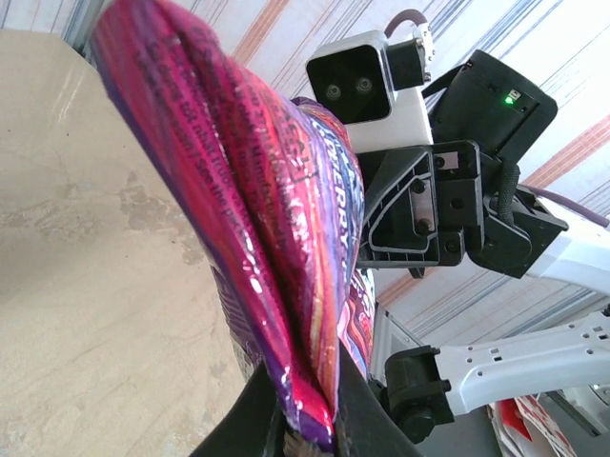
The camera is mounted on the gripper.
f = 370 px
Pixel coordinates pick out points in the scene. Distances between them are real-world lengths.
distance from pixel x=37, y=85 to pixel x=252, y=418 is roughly 25.8 in
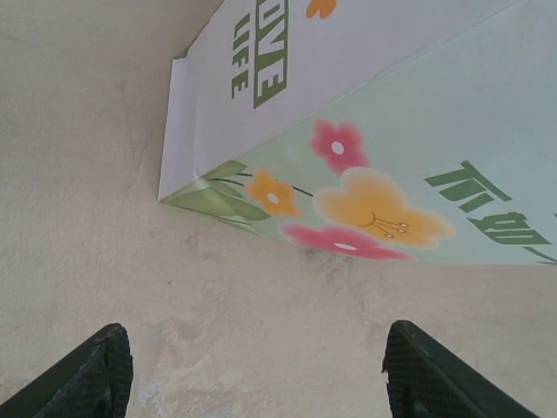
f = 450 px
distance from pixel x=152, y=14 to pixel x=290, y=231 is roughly 7.8 in
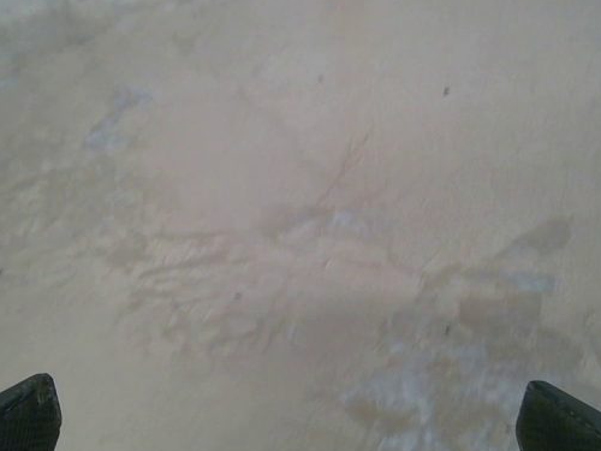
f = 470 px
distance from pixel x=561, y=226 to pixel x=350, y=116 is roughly 4.5 in
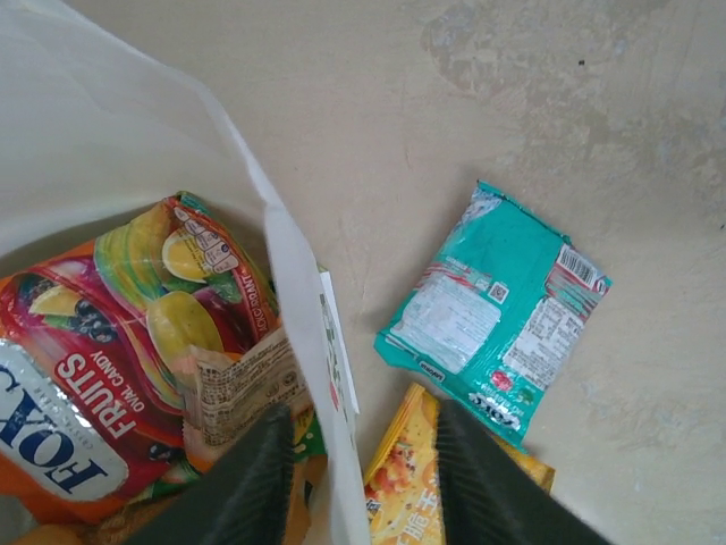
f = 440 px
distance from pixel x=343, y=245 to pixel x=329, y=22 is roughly 7.1 in
